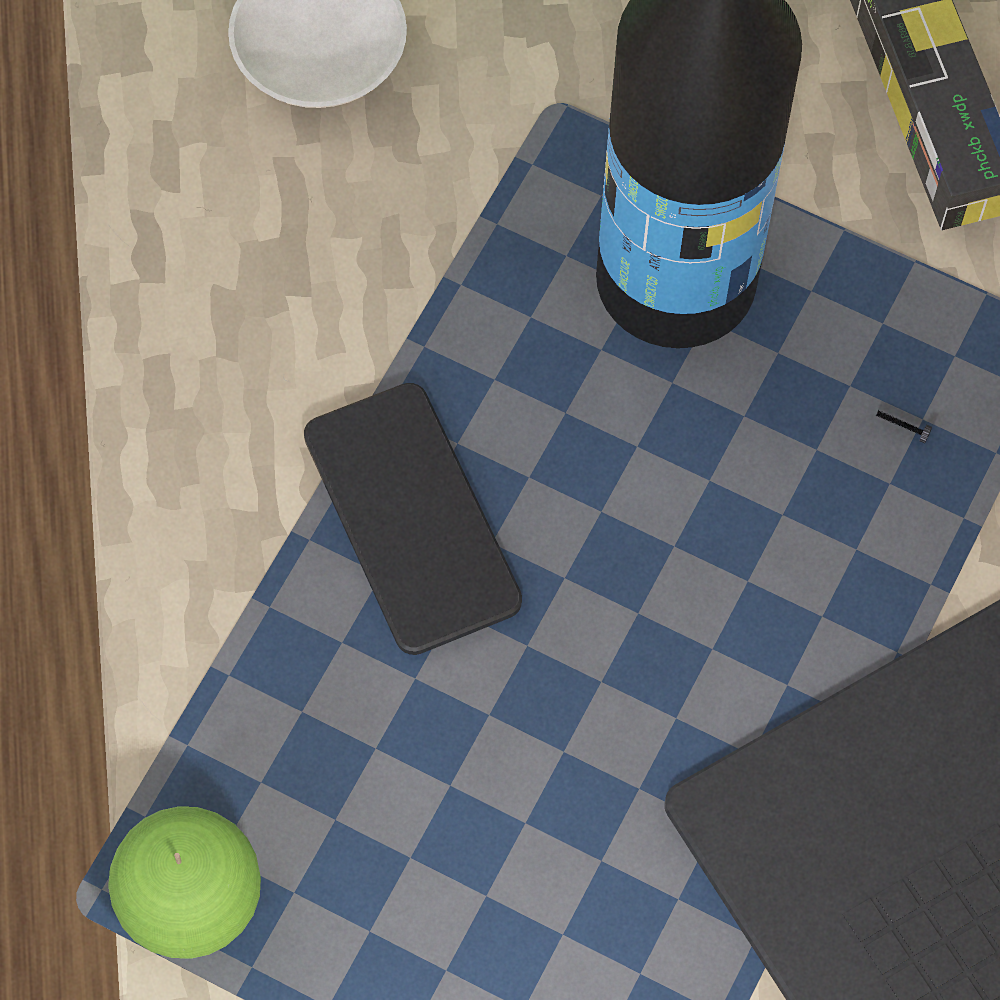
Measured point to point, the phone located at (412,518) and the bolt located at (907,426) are 0.27 m apart.
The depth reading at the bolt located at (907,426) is 1.57 m.
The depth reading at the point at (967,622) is 1.52 m.
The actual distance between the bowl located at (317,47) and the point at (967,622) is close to 0.49 m.
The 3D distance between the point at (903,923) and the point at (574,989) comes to 0.16 m.
